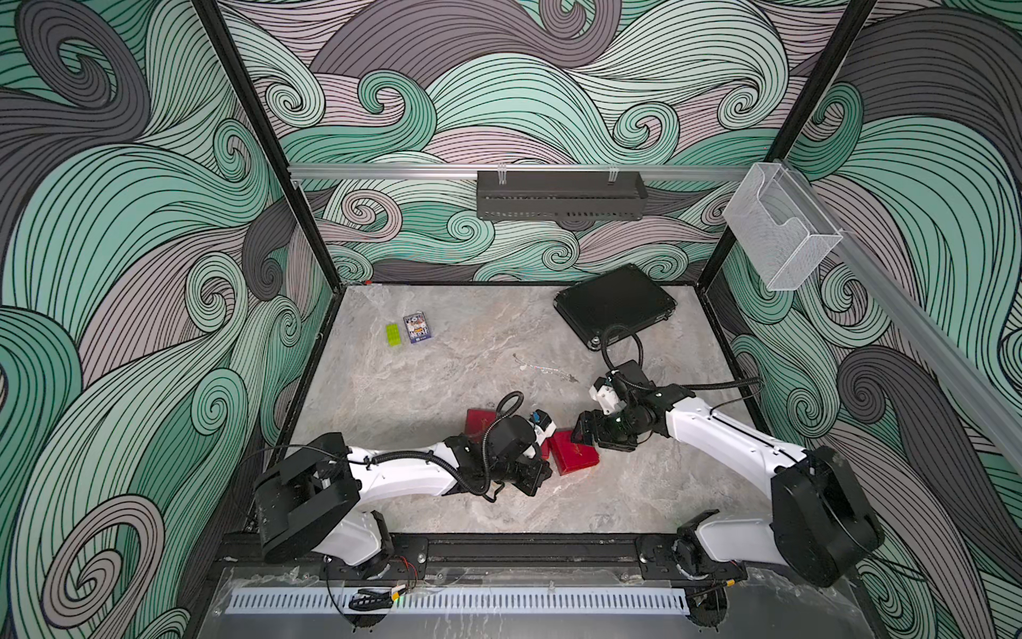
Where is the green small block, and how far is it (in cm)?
(394, 336), 108.7 cm
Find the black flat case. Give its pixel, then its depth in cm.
(612, 301), 112.2 cm
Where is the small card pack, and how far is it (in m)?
(417, 327), 1.104 m
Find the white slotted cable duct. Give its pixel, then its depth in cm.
(551, 600), 70.9 cm
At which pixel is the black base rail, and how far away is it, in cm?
(649, 557), 73.6 cm
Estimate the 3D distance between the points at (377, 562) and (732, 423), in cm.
60.1
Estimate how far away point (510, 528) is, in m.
0.789
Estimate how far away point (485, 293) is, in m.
1.220
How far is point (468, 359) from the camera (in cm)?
105.8
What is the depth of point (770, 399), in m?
0.978
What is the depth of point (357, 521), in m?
0.582
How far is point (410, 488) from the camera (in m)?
0.527
